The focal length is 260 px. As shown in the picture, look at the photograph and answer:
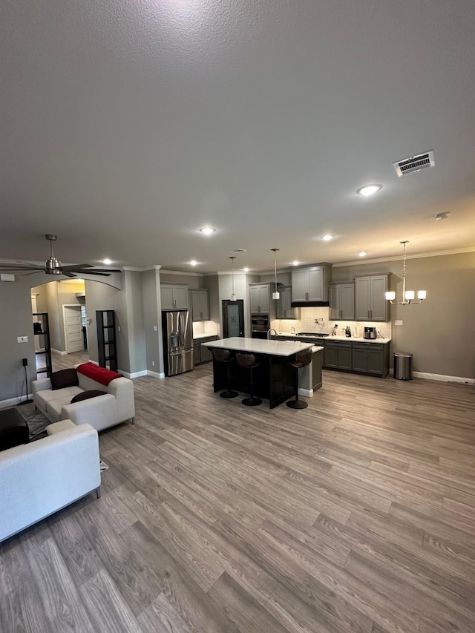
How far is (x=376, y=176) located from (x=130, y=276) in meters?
6.11

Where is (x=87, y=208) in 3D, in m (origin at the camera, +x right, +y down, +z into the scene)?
(-1.53, -1.09, 2.61)

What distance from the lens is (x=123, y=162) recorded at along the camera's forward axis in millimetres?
1800

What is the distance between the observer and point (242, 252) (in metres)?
5.19

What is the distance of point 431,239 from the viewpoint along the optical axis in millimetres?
4461

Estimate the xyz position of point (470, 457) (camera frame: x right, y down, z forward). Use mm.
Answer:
(2786, 1683, 3066)

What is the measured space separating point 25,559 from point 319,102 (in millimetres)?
3664

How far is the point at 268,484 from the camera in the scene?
8.80 feet

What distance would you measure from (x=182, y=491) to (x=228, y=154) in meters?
3.06

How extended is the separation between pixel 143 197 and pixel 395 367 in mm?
6370

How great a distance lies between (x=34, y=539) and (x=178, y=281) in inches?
255

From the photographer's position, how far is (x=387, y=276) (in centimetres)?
616

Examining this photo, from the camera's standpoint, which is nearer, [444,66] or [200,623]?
[444,66]

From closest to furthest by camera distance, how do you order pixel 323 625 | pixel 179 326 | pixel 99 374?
pixel 323 625, pixel 99 374, pixel 179 326

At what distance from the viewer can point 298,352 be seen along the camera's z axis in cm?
507

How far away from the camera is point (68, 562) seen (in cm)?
195

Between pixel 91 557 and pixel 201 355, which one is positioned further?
pixel 201 355

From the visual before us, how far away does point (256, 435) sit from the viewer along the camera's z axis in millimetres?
3684

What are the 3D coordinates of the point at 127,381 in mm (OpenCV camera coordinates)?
(-1763, 1033, 4109)

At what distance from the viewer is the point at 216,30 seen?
3.14ft

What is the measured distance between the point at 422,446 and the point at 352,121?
149 inches

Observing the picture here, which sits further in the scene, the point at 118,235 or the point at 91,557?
the point at 118,235

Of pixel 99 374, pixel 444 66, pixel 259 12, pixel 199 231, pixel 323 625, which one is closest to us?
pixel 259 12
